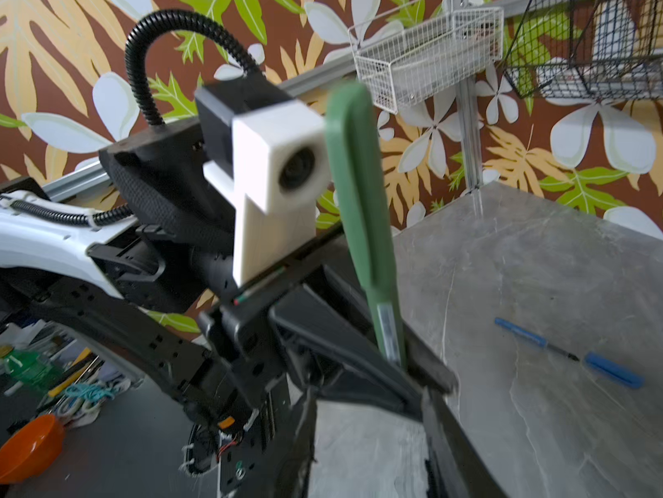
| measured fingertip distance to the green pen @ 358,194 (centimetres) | 7 |
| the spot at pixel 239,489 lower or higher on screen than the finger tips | lower |
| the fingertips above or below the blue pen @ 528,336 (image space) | below |
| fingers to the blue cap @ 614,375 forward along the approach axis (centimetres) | 20 |
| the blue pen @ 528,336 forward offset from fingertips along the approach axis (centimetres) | 27 |
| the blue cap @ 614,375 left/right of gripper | right |
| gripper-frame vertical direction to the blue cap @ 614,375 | down |
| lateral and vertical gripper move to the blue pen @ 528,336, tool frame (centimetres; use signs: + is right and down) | 25, 22 |
